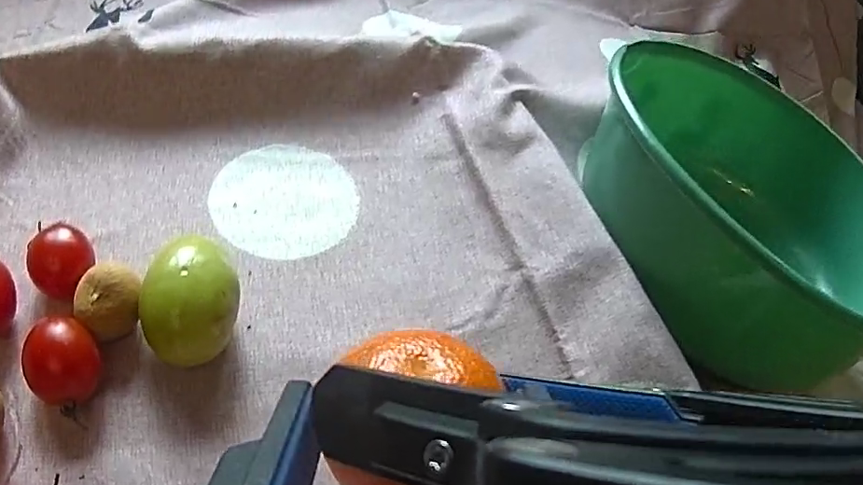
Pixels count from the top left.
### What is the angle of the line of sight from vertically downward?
Roughly 43 deg.

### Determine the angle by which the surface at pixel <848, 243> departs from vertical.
Roughly 17 deg.

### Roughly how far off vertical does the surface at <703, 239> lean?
Roughly 10 deg.

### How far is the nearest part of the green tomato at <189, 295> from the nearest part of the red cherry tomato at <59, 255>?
Roughly 3 cm.

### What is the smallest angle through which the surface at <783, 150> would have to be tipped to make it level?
Roughly 79 deg.

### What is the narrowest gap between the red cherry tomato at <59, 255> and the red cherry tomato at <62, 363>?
Roughly 2 cm.

